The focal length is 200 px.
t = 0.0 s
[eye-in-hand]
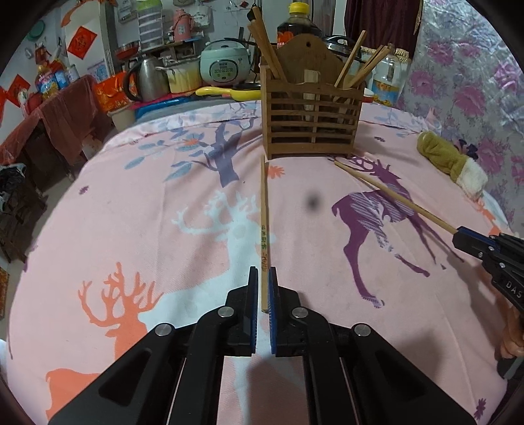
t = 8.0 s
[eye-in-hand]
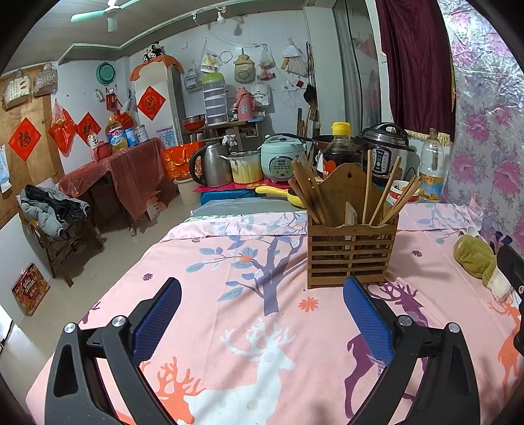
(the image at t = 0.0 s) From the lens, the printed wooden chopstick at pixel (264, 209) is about 21.0 cm away.
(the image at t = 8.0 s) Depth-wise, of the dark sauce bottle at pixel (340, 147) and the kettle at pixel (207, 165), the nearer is the dark sauce bottle.
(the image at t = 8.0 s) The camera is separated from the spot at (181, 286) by 34.9 cm.
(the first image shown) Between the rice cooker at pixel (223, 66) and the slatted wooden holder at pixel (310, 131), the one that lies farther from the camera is the rice cooker.
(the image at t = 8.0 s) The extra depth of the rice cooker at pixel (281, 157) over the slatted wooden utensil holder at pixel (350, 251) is 55.0 cm.
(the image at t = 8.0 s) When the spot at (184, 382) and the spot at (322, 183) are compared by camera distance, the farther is the spot at (322, 183).
